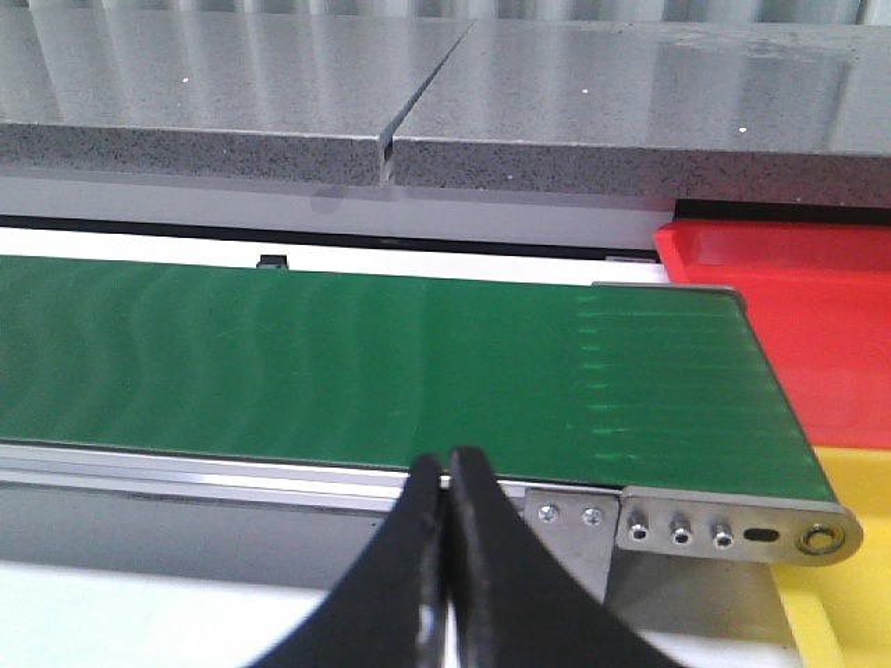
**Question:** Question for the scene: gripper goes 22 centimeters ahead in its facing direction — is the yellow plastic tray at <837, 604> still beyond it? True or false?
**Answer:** False.

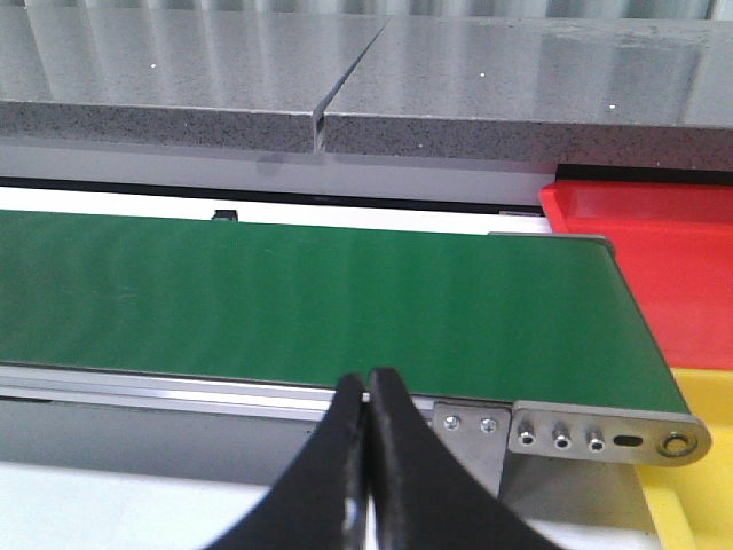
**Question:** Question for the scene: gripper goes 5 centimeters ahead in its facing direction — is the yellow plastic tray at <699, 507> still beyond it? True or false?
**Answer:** True.

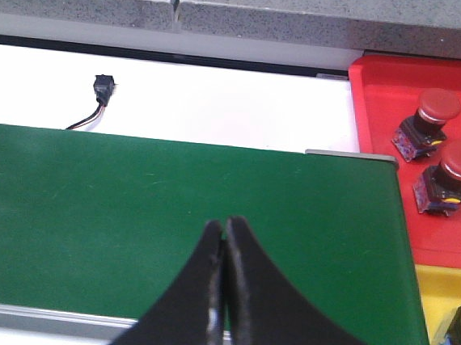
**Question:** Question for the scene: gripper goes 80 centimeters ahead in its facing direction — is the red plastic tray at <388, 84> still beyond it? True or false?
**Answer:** False.

